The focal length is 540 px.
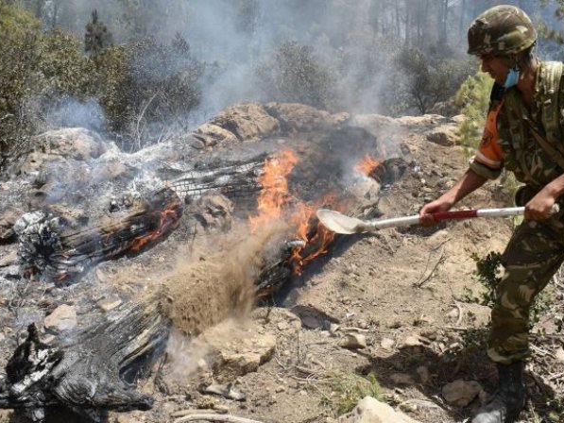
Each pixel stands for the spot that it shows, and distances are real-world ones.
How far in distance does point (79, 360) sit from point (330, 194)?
3.64m

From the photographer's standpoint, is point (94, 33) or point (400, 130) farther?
point (94, 33)

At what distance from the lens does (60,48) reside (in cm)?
1411

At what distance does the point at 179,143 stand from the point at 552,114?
21.2 ft

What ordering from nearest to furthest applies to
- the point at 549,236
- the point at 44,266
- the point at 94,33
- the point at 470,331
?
the point at 549,236
the point at 470,331
the point at 44,266
the point at 94,33

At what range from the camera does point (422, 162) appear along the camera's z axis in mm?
7118

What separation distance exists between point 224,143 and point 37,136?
305 centimetres

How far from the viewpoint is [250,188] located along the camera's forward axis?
6034 millimetres

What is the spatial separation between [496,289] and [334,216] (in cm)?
96

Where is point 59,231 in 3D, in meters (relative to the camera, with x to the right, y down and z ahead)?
(-1.96, 0.18, 4.80)

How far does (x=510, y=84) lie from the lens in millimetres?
2475

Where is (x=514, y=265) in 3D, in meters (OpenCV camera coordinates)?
(1.14, 0.27, 2.62)

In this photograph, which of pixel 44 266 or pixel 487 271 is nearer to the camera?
pixel 487 271

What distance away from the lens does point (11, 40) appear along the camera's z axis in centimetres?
1178

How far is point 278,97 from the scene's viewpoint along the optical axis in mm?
16535

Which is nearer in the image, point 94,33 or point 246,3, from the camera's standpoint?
point 94,33

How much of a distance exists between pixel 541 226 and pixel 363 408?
122 centimetres

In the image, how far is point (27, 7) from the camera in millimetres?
36575

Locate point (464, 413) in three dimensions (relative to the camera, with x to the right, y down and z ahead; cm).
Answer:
(96, 106, 281)

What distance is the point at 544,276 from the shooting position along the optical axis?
2594mm

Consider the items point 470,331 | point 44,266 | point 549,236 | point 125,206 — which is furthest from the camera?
point 125,206

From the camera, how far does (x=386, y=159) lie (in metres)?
7.01

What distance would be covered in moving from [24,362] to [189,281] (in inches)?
45.6
